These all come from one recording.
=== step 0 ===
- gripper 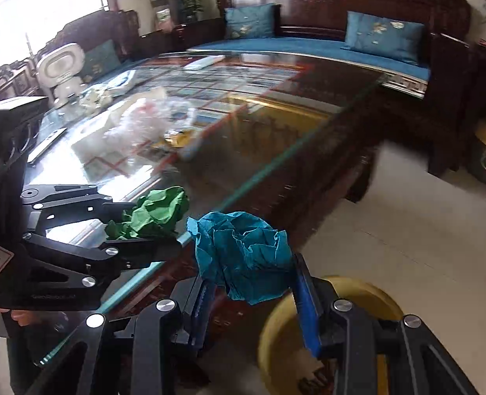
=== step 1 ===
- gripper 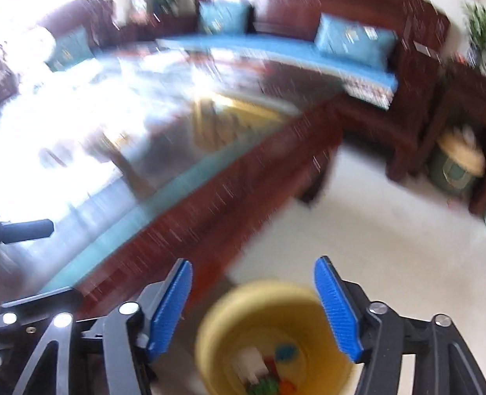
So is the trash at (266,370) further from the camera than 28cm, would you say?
Yes
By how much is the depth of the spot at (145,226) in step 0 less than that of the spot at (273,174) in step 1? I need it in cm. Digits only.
35.4
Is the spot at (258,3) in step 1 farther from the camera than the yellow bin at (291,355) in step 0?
Yes
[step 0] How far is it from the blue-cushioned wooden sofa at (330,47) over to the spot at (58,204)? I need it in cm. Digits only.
158.7
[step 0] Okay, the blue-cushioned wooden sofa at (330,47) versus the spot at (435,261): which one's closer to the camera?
spot at (435,261)
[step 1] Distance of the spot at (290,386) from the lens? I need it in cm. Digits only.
46.1
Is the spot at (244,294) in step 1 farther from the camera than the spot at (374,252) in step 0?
No
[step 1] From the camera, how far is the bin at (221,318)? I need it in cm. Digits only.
39.6
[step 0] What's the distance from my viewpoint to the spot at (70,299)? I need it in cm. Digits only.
8.9
